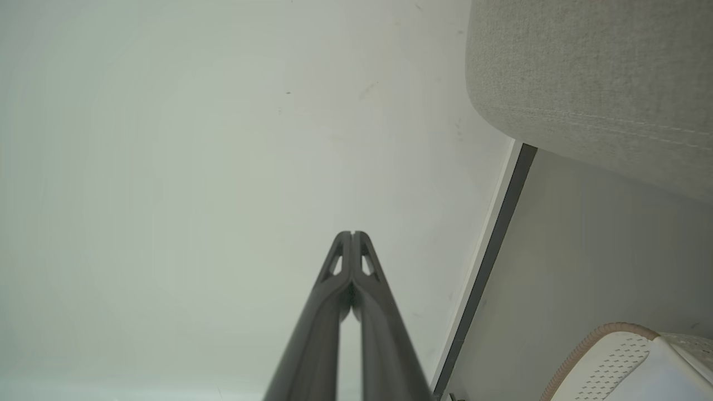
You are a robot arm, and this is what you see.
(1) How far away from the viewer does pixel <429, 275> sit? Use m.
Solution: 0.802m.
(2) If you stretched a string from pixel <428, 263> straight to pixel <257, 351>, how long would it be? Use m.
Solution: 0.628m.
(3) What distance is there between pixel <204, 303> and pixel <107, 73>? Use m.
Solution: 0.618m.
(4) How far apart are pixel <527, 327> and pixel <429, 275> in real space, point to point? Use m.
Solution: 0.275m.
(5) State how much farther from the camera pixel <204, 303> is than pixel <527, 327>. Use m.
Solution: 0.130m.
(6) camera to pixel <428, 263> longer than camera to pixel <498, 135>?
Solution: Yes.
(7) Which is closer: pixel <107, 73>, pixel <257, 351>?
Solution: Pixel <107, 73>.
